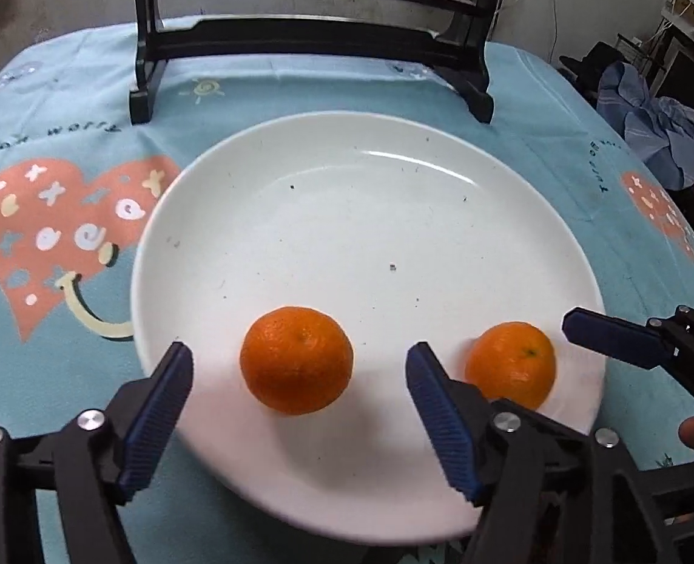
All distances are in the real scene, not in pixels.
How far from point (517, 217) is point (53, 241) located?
301mm

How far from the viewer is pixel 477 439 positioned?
0.075m

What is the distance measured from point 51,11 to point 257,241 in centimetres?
99.2

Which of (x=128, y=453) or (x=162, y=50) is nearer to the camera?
(x=128, y=453)

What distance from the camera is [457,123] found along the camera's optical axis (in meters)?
0.338

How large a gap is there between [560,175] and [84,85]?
1.608ft

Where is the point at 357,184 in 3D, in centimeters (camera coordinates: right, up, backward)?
(0.8, 6.4, -24.2)

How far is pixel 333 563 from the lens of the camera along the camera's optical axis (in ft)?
0.407

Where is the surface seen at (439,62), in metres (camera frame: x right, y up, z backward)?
(0.112, 0.241, -0.358)

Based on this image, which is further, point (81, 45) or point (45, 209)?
point (81, 45)

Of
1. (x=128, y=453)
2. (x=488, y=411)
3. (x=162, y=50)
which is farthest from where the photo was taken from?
(x=162, y=50)

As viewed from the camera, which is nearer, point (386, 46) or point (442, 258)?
point (442, 258)

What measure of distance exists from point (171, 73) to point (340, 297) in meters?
0.296

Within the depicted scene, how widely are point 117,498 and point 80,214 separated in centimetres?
19.3

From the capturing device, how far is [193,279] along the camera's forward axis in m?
0.176

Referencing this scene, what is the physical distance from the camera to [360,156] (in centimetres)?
24.9

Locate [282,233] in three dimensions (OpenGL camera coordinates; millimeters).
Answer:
(-36, 28, -209)

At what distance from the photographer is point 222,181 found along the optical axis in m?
0.201

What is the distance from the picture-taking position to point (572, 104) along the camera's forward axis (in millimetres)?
434

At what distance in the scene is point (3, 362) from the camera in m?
0.125

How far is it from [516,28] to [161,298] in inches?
49.37

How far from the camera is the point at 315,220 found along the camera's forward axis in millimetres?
220

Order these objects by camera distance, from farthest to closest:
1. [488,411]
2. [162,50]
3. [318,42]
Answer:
[318,42] > [162,50] > [488,411]
